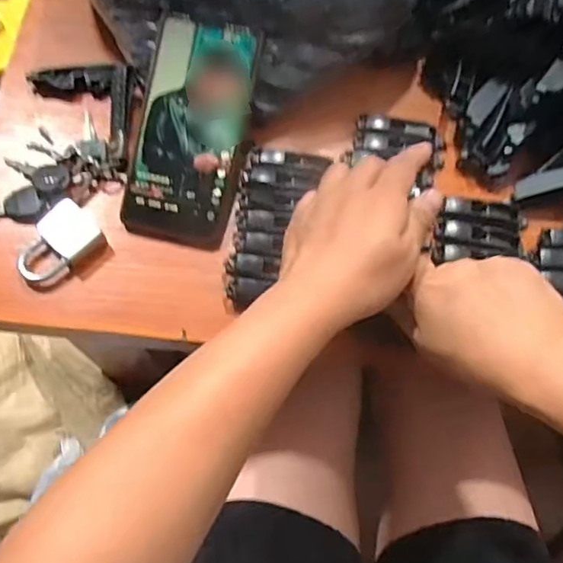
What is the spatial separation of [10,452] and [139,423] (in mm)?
700

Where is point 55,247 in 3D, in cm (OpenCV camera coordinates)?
(-16.6, -2.5, 41.1)

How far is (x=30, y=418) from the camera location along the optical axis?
0.836 metres

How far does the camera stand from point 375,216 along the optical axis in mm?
326

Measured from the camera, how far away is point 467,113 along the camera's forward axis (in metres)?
0.454

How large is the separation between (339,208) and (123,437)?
0.598 ft

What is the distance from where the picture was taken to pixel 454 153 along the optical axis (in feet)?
1.556

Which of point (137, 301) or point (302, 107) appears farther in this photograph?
point (302, 107)

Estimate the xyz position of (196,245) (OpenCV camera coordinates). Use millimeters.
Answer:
(-65, -28, 431)

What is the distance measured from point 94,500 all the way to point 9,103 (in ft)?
1.216

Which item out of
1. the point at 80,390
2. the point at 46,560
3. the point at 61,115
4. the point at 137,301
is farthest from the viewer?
the point at 80,390

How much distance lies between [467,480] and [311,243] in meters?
0.302

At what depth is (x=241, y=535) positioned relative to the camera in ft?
1.465

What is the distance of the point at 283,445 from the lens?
49.5 cm

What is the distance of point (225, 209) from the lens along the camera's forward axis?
0.429 m

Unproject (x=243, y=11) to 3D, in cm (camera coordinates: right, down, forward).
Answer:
(-2.8, -20.0, 41.8)

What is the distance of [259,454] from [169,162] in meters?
0.259

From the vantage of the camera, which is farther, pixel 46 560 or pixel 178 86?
pixel 178 86

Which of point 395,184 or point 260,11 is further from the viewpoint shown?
point 260,11

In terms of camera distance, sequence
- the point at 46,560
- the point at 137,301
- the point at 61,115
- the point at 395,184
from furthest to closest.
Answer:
the point at 61,115
the point at 137,301
the point at 395,184
the point at 46,560

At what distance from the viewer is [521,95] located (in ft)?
1.448

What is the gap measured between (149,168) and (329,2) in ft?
0.593

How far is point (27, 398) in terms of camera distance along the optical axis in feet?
2.799
